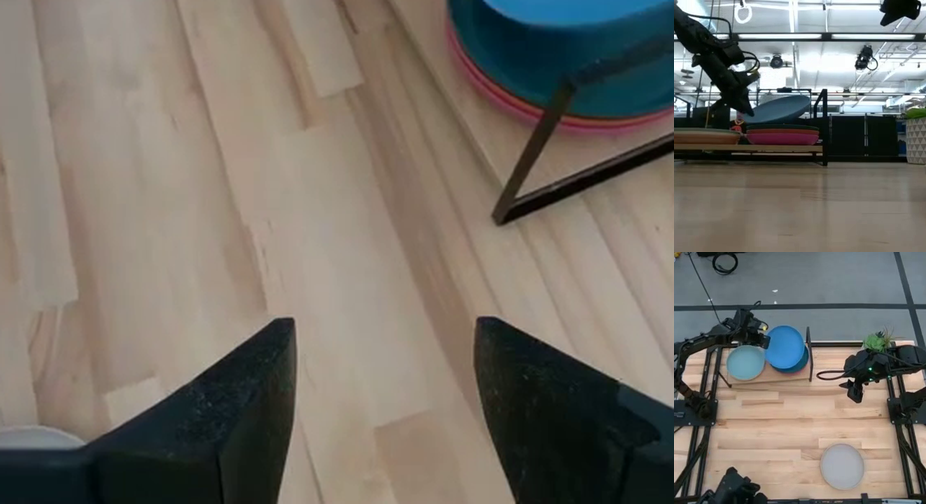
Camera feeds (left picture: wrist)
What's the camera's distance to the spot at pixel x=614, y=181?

That's 40.9cm.

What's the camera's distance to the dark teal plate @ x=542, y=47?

That's 34.8cm.

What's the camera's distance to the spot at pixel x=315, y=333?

That's 39.1cm.

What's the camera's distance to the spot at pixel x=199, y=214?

That's 42.8cm.

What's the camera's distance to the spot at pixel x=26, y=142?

That's 46.2cm.

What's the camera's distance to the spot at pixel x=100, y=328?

That's 40.5cm.

